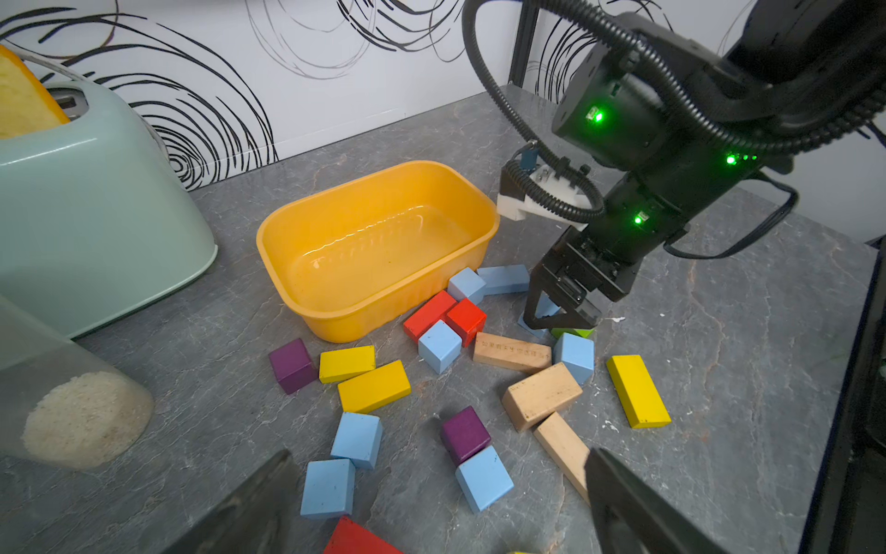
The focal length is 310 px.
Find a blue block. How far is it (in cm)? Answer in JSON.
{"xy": [484, 479], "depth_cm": 22.2}
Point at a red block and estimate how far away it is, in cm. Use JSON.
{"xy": [429, 314], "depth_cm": 32.4}
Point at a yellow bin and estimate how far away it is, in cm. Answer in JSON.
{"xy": [364, 249], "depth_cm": 39.3}
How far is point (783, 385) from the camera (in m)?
0.311
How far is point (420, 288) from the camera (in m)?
0.312
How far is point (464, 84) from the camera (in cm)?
72.5
